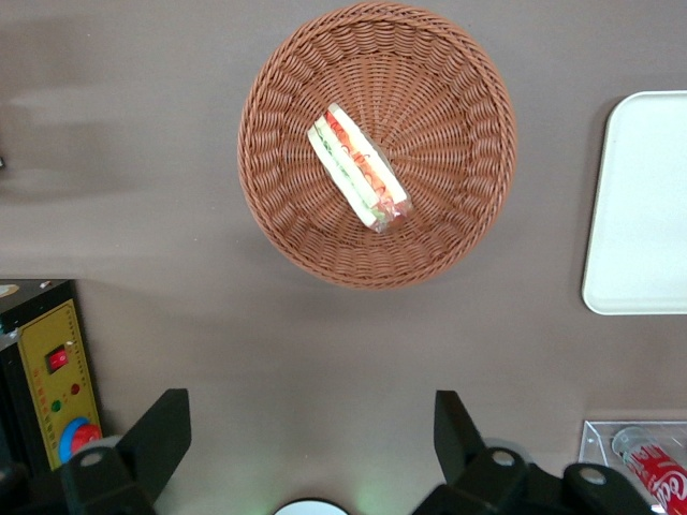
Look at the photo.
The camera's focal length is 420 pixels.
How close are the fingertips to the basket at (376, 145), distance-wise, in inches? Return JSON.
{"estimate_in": 12.1}
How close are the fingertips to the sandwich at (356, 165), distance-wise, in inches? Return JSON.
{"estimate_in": 11.3}
